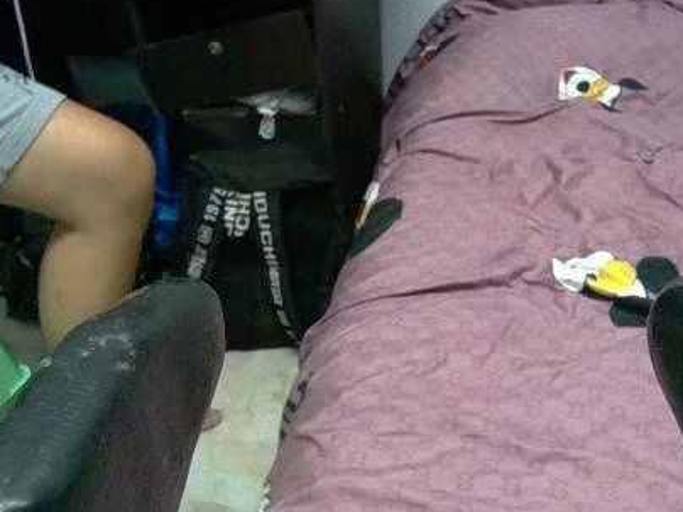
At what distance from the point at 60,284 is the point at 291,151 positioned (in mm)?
404

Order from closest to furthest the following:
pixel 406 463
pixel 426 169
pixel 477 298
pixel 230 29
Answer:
1. pixel 406 463
2. pixel 477 298
3. pixel 426 169
4. pixel 230 29

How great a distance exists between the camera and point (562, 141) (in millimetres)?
875

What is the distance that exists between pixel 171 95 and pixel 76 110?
0.271 metres

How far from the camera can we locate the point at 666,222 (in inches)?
28.42

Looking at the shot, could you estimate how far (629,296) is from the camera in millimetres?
626

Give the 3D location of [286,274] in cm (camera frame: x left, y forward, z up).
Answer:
(8.8, 112.4, -3.0)

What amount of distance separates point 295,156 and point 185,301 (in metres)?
1.022

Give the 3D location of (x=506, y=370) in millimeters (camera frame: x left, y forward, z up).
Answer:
(-139, 571, -97)

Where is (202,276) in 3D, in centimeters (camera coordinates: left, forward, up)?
(22.5, 113.5, -3.3)

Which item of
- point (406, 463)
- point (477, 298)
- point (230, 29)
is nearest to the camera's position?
point (406, 463)

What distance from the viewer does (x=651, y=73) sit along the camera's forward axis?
3.294 feet

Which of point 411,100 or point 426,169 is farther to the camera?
point 411,100

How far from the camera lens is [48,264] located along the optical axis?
88.4 centimetres

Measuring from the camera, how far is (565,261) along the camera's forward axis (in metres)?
0.678

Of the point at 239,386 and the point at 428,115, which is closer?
the point at 428,115

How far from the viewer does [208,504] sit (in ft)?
3.163

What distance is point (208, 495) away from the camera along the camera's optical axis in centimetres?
97.7

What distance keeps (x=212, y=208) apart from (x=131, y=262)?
0.212 metres

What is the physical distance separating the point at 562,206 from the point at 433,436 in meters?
0.358

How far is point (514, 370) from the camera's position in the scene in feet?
1.871

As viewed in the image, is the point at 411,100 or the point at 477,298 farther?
the point at 411,100

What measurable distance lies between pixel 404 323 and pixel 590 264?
200 mm
